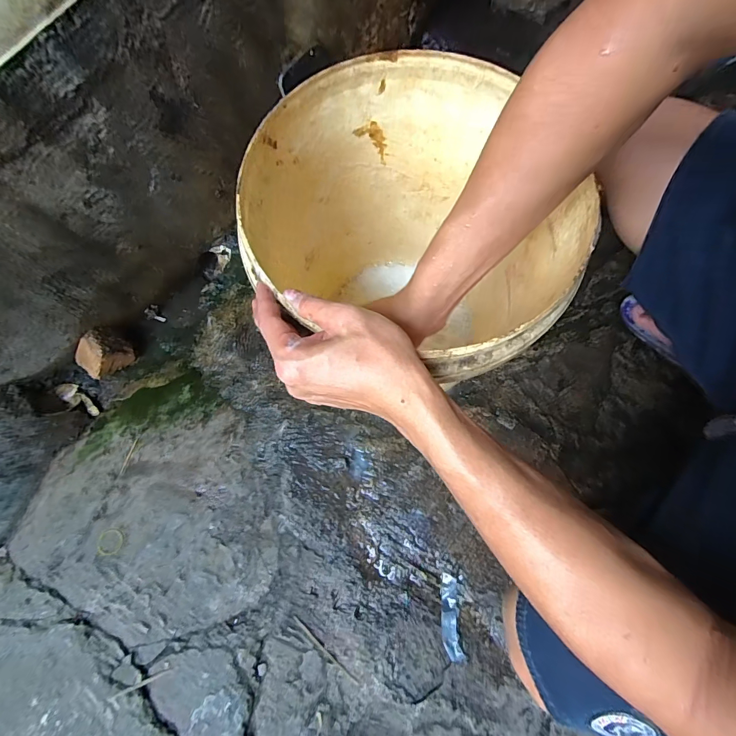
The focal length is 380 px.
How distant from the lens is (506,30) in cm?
87.6

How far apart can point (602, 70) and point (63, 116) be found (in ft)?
1.89

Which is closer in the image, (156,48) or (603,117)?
(603,117)

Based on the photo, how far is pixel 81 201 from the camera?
53.4 cm

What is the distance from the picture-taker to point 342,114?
1.297 feet

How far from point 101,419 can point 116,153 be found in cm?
44.0

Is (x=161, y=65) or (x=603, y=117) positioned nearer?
(x=603, y=117)

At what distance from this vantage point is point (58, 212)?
0.52 m

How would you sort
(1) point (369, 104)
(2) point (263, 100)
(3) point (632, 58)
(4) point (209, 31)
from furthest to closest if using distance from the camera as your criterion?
(2) point (263, 100) > (4) point (209, 31) > (1) point (369, 104) > (3) point (632, 58)

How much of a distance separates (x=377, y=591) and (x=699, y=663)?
0.43 m

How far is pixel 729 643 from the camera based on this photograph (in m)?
0.20

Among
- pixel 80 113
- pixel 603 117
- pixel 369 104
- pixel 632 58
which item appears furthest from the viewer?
pixel 80 113

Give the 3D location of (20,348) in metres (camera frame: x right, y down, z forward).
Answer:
(-0.575, -0.032, 0.625)

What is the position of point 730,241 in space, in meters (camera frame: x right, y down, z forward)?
(0.383, -0.133, 0.400)

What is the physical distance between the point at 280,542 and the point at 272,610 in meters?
0.09

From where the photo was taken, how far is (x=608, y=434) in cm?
61.8

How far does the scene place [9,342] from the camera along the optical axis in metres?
0.60

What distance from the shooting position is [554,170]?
0.842 feet

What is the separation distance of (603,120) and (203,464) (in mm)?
642

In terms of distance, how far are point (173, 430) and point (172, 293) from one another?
0.35 m

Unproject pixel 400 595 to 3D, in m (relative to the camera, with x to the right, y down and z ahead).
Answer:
(0.048, 0.334, 0.555)

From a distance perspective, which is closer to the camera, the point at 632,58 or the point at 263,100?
the point at 632,58

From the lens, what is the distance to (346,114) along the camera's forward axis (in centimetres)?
39.8
